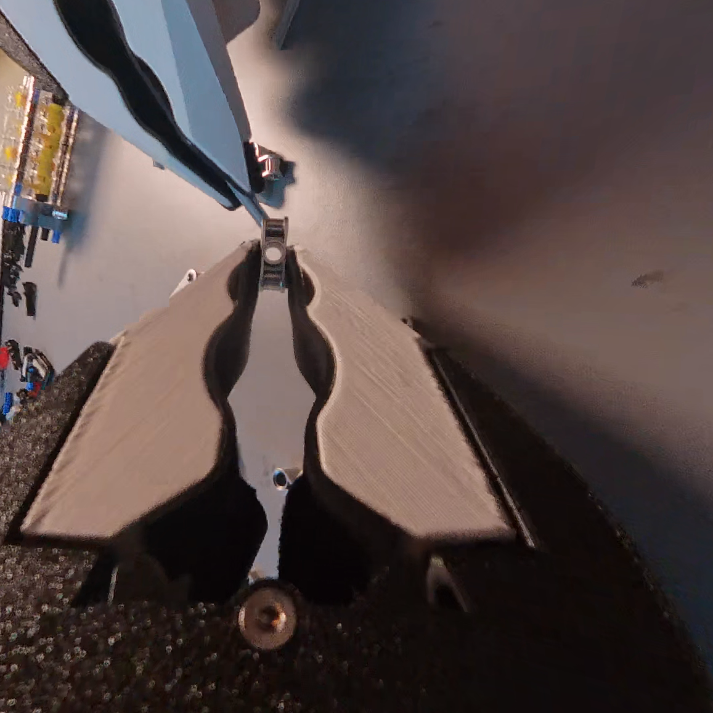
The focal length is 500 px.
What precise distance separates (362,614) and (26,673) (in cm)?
3.4

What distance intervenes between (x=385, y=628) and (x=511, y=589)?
18mm

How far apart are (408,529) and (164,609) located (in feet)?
0.103

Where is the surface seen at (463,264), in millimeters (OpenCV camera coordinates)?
(29, -27, 148)

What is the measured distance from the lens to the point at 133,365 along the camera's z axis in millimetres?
86

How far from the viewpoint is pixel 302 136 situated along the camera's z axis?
18.2cm

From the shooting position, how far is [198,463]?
0.072m

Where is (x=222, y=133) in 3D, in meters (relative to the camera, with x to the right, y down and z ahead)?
(-0.039, -0.064, 0.131)

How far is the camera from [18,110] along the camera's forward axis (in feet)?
0.824

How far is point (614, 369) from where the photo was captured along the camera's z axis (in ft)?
0.421

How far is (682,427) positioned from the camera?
12.2cm

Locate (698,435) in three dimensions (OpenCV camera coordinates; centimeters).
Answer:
(6.9, 1.5, 12.0)

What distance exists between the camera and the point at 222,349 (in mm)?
95

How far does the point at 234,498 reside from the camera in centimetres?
18.7

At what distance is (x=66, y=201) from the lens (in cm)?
29.4
